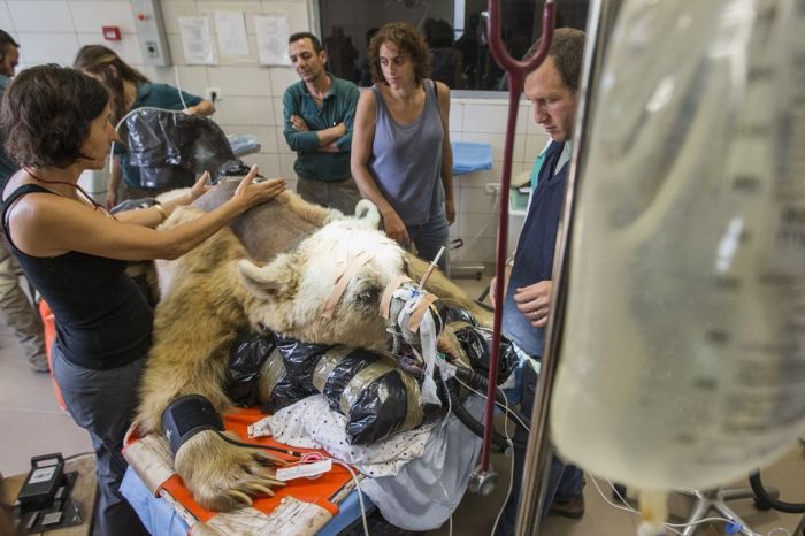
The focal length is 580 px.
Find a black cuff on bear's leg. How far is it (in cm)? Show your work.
Location: (189, 419)
Edges: (165, 431), (214, 406)
Apparent size = sqrt((214 - 165)^2 + (431 - 406)^2) = 55 px
True size: about 14.6 cm
Depth = focal length * true size / apparent size = 580 * 14.6 / 55 = 154.0 cm
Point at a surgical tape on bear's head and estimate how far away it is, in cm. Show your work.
Location: (345, 281)
Edges: (323, 315), (363, 251)
Apparent size = sqrt((363 - 323)^2 + (315 - 251)^2) = 75 px
True size: about 19.2 cm
Depth = focal length * true size / apparent size = 580 * 19.2 / 75 = 148.5 cm
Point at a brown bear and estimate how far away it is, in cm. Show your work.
Location: (270, 305)
Edges: (160, 433), (367, 201)
Apparent size = sqrt((367 - 160)^2 + (433 - 201)^2) = 311 px
True size: about 85.2 cm
Depth = focal length * true size / apparent size = 580 * 85.2 / 311 = 158.9 cm
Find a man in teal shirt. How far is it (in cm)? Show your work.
Location: (320, 127)
Edges: (306, 32), (331, 207)
Apparent size = sqrt((331 - 306)^2 + (207 - 32)^2) = 177 px
True size: about 89.3 cm
Depth = focal length * true size / apparent size = 580 * 89.3 / 177 = 292.6 cm
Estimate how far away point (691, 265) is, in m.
0.608
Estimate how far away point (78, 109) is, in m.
1.395
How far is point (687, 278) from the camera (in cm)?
61.1
